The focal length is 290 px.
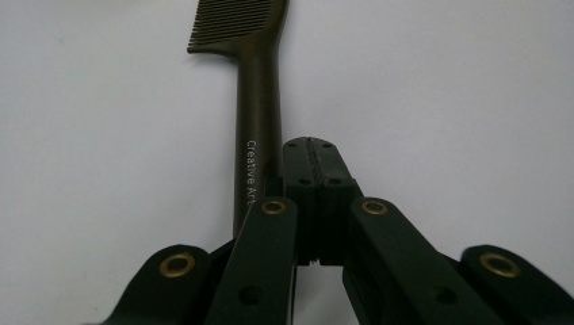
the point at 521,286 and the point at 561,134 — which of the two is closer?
the point at 521,286

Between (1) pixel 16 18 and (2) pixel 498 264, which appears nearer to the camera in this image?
(2) pixel 498 264

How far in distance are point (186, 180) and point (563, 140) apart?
6.42 inches

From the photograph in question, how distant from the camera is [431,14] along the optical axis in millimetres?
157

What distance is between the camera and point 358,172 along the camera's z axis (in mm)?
122

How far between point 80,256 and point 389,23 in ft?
0.582

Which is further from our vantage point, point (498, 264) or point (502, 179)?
point (502, 179)

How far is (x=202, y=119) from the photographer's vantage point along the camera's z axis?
0.134 m

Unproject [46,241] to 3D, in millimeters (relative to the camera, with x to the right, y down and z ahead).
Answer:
(-94, 31, 114)

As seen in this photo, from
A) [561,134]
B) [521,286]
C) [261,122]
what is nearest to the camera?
[521,286]

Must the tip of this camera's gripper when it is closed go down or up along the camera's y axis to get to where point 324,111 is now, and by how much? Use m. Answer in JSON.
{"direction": "up", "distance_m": 0.025}

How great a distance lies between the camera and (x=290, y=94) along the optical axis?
13.8 cm

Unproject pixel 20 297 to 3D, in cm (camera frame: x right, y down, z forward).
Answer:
(-9.7, 4.9, 10.6)

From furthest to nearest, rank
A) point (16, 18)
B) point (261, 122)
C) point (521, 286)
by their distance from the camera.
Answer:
point (16, 18) > point (261, 122) > point (521, 286)

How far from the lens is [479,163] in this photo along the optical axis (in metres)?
0.123

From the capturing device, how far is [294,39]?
15.1cm

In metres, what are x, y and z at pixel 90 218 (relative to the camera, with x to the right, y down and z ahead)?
(-0.079, 0.022, 0.117)

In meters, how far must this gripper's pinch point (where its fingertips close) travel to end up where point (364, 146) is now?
0.030

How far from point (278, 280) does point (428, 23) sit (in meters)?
0.160

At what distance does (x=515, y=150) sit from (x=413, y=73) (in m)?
0.055

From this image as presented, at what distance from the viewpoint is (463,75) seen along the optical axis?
0.141 meters

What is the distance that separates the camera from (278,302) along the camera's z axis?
0.150ft

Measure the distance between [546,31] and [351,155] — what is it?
0.126 m

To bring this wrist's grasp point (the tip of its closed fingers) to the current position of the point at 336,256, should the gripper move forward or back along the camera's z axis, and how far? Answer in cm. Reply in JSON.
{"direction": "back", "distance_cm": 3.1}

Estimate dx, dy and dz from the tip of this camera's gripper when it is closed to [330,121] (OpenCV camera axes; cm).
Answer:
(1.0, -2.1, 2.1)

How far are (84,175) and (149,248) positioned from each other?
4.5 centimetres

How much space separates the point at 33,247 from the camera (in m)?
0.113
